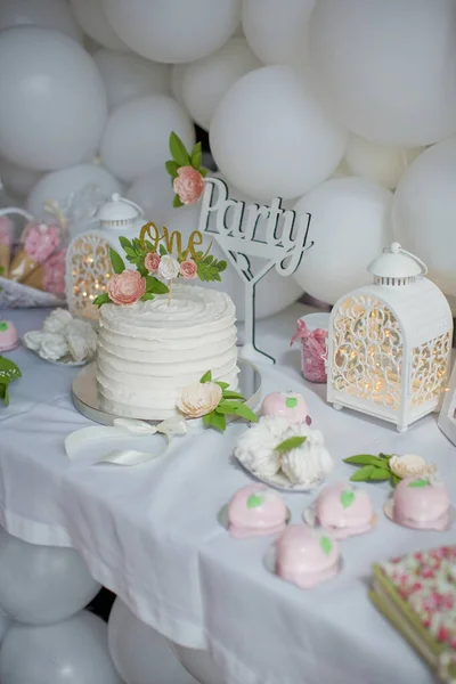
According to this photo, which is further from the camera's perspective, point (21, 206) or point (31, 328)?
point (21, 206)

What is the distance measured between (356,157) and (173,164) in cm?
47

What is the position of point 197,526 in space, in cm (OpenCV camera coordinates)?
(-5, 30, 132)

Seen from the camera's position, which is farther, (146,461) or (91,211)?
(91,211)

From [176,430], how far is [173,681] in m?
0.52

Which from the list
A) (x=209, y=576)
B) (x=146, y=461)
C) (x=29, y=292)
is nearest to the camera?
(x=209, y=576)

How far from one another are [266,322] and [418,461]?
98cm

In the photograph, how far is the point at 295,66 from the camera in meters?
1.94

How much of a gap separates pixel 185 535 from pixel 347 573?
0.88 feet

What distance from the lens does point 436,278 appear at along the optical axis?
1755 mm

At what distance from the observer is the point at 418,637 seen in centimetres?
102

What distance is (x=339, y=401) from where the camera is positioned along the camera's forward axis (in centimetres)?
172

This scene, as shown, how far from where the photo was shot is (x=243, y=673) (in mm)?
1203

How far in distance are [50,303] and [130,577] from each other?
1.22 m

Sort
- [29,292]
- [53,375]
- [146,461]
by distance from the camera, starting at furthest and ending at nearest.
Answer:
[29,292] > [53,375] > [146,461]

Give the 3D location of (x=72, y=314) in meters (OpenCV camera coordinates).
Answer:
(-0.43, -0.08, 2.26)

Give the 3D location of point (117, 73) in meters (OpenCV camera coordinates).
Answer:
(-0.35, -0.86, 2.62)

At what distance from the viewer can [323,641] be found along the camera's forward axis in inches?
43.4

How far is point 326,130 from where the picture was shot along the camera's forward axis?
1.87 metres

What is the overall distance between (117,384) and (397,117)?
786 mm

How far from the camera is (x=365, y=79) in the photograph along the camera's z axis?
5.38ft

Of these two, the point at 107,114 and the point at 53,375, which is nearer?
the point at 53,375

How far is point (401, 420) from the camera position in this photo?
1.60 meters
